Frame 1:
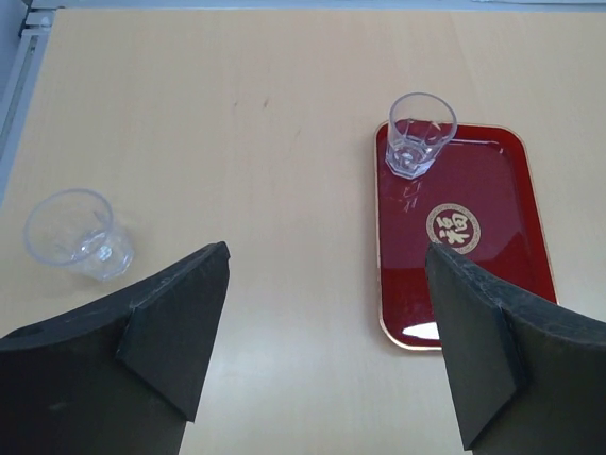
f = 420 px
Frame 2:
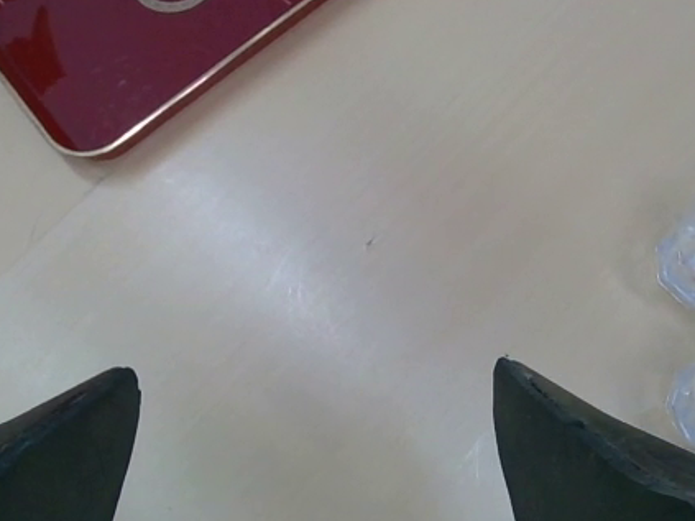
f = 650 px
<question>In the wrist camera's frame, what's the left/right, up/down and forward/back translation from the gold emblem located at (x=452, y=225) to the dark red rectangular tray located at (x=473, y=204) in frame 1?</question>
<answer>right by 2.5 cm, up by 2.1 cm, forward by 1.3 cm</answer>
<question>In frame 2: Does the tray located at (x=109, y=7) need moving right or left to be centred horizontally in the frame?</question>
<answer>right</answer>
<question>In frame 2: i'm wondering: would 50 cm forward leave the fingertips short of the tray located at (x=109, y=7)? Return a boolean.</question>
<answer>false</answer>
